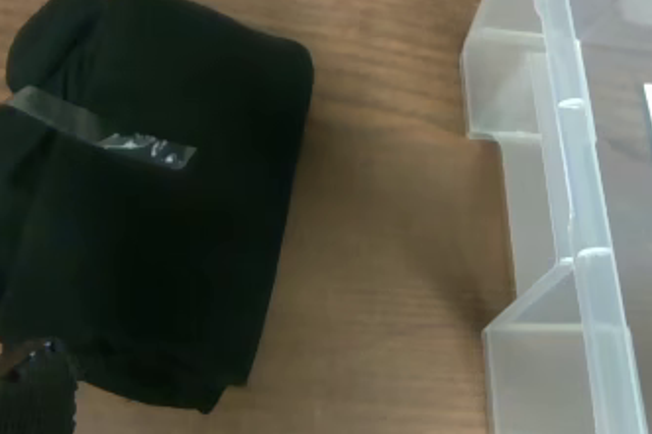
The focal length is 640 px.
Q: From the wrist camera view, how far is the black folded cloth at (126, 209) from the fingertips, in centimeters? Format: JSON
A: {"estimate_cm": 18.5}
